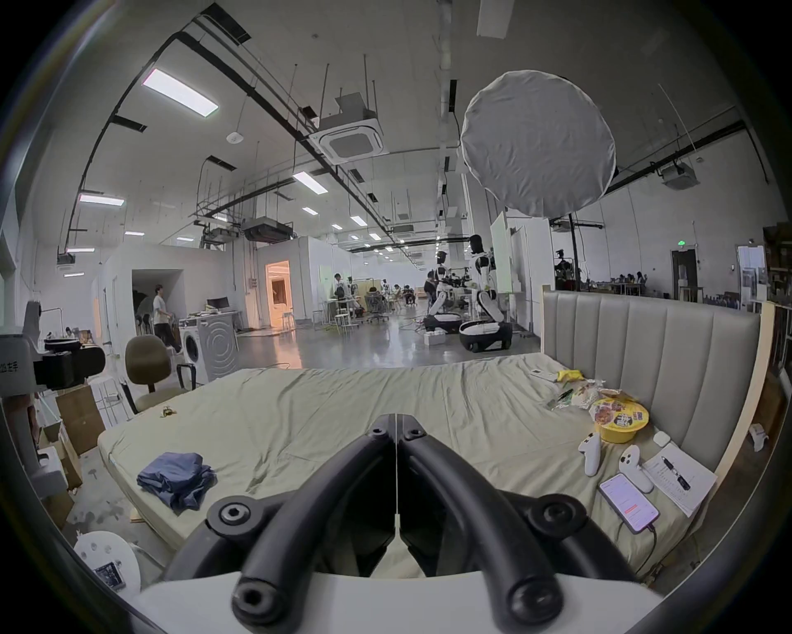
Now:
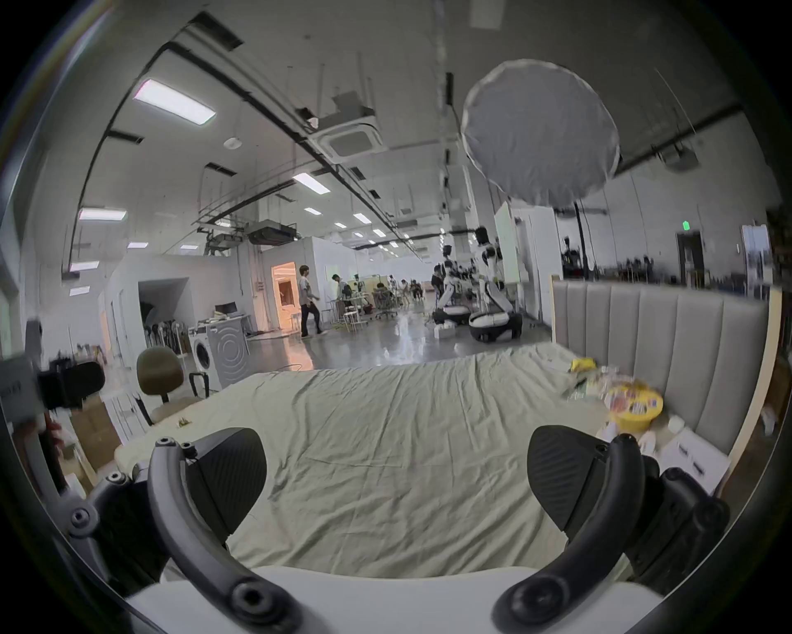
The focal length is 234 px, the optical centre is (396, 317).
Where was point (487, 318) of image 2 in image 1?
[478, 327]
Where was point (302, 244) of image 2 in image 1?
[297, 243]
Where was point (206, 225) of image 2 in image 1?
[203, 218]
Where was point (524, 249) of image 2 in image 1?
[517, 260]
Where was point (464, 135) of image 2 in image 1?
[462, 142]
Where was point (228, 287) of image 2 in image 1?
[221, 282]
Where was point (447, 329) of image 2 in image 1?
[437, 336]
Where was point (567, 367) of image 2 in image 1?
[554, 377]
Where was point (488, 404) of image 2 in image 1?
[472, 410]
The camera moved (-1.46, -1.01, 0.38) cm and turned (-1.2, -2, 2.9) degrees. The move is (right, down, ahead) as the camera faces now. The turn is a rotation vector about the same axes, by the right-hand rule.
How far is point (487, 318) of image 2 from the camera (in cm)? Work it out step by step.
Match in image 1: (478, 327)
Lens distortion: small
Corrected for the turn = (478, 327) rotated by (1.2, 2, -2.9) degrees = (488, 318)
Shift in x = 488 - 487 = 1 px, too small to triangulate
Depth ≈ 291.4 cm
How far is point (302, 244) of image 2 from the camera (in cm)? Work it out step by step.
Match in image 1: (297, 243)
Lens distortion: too large to triangulate
Depth ≈ 723.4 cm
